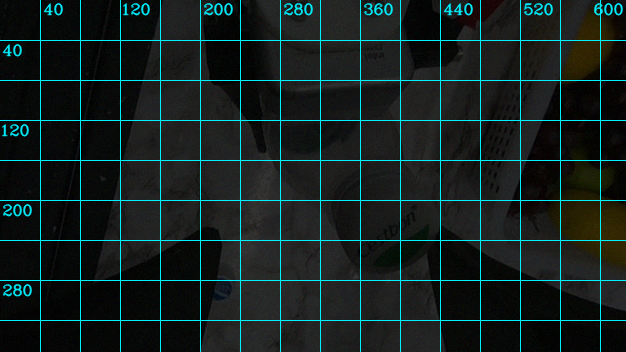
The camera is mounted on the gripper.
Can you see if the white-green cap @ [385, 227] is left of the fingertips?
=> no
